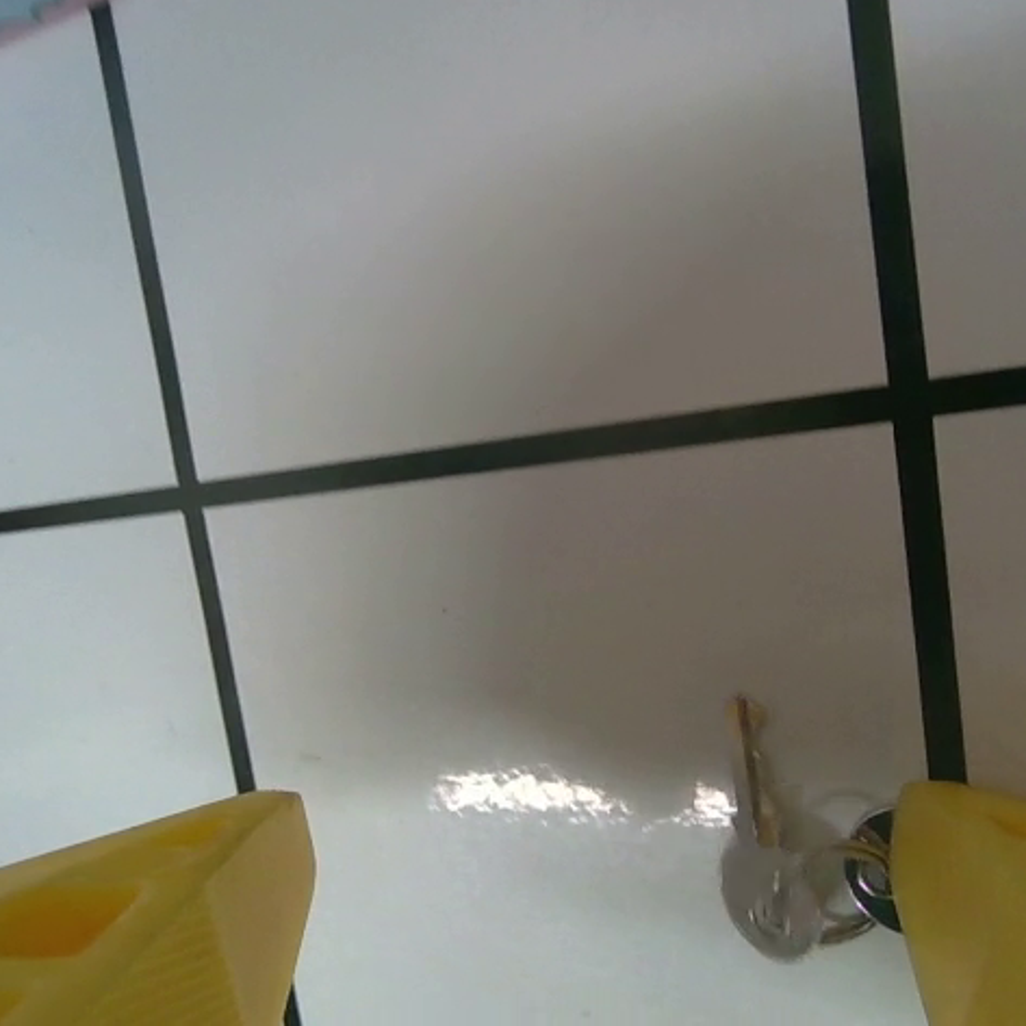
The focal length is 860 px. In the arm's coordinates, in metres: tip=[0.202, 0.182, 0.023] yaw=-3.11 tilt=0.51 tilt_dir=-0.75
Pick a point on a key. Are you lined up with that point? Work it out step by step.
Key: pixel (755, 799)
Where the gripper would land: (641, 777)
Error right in the picture ≈ 0.014 m
Error up in the picture ≈ -0.001 m
Picture right, in the arm's axes = (cos(yaw), sin(yaw)) = (cos(-3.11), sin(-3.11)) = (-1.000, -0.032)
Picture up, in the arm's axes = (-sin(yaw), cos(yaw)) = (0.032, -1.000)
Move = error right × picture right + error up × picture up = 0.014 × (-1.000, -0.032) + (-0.001) × (0.032, -1.000) = (-0.014, 0.001) m
Target = tip + move = (0.202, 0.182) + (-0.014, 0.001) = (0.188, 0.183) m
Distance to move = √((-0.014)² + 0.001²) = 0.014 m
Lined up (within 0.02 m)? 0.014 < 0.02, so yes
